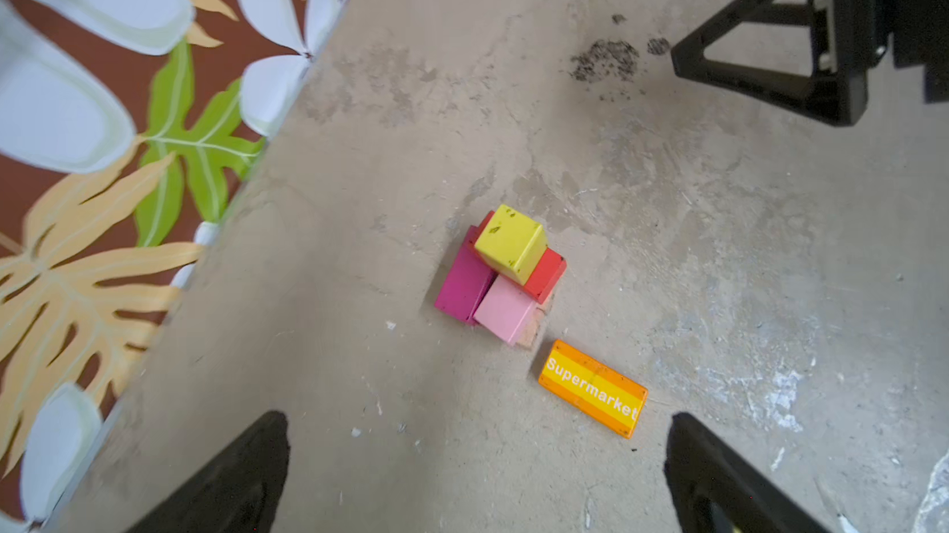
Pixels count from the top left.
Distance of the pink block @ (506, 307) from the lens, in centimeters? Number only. 24.6
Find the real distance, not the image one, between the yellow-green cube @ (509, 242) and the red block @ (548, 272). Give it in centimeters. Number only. 3.5
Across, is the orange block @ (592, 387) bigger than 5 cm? no
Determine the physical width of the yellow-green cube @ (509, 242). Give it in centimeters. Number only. 3.6
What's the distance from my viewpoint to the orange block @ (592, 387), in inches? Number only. 9.0
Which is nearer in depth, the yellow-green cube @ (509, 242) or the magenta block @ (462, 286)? yellow-green cube
